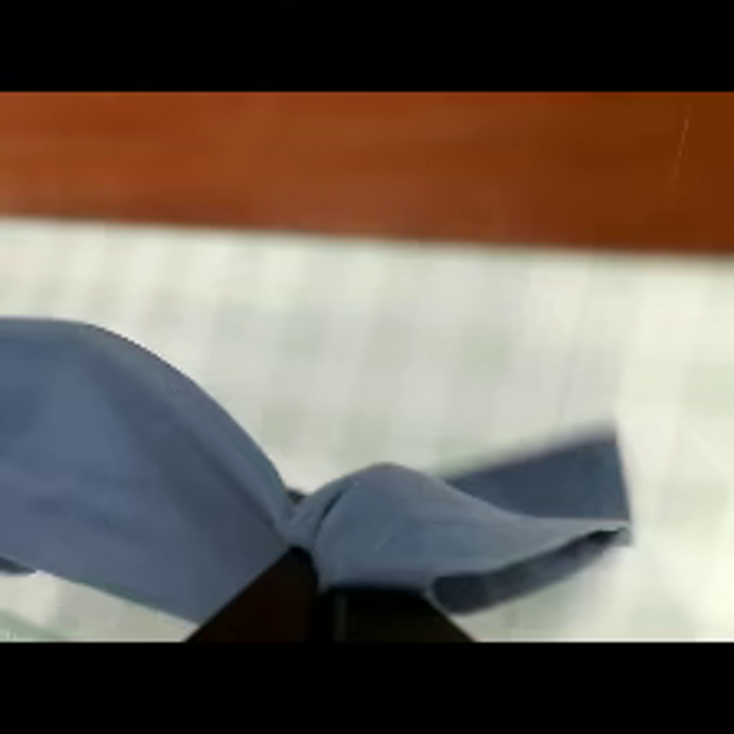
Input: Quick one: depth of the surface at column 552, row 568?
Output: 19.6 inches
Input: How far into the scene is the surface at column 267, row 430, counting from the camera?
Output: 24.0 inches
Input: what is distance of the surface at column 214, row 296 to the camera
Output: 26.4 inches
Input: From this vantage point, how far off is the surface at column 604, row 204?
Output: 21.2 inches
